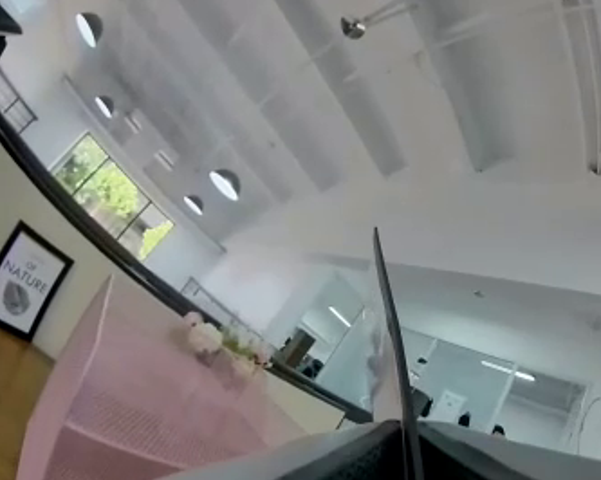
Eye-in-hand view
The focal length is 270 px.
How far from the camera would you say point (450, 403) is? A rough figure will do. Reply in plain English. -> 2.6 metres or so.
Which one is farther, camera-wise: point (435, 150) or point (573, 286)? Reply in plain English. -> The farther one is point (435, 150).
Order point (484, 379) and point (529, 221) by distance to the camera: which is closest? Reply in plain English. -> Closer: point (529, 221)
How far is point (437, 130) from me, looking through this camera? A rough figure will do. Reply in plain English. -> I'd say 2.7 metres.
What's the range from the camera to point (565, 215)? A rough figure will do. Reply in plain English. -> Estimated at 1.4 metres.
